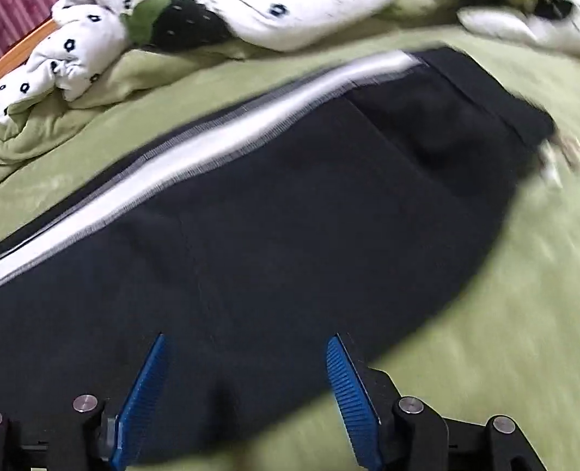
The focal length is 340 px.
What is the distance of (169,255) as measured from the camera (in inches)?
8.03

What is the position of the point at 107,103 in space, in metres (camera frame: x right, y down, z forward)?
(-0.336, -0.257, 0.534)

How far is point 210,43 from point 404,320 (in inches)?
20.88

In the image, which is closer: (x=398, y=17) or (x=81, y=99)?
(x=398, y=17)

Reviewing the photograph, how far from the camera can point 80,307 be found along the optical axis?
0.19 metres

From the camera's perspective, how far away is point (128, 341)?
0.17 metres

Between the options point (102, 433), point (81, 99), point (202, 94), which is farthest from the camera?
point (81, 99)

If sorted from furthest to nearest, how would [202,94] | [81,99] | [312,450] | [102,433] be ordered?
[81,99], [202,94], [312,450], [102,433]

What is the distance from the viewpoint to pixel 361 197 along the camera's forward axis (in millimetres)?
205

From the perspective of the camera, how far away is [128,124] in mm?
458

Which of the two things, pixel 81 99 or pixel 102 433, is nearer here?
pixel 102 433

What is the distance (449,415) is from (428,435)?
0.09 m

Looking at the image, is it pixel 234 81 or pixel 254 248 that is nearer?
pixel 254 248

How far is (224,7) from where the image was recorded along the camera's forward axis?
45.3 cm

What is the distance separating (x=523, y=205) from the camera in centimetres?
19.6

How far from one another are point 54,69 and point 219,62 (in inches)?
12.33

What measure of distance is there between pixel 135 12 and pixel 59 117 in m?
0.26

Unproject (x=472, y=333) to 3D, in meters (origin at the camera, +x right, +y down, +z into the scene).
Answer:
(0.099, 0.050, 0.154)

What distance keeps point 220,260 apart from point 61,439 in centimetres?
14.6

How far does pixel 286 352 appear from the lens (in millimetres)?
156

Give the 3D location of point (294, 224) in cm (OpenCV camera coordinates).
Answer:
(0.3, -0.6, 20.2)

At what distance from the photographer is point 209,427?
13.8 centimetres
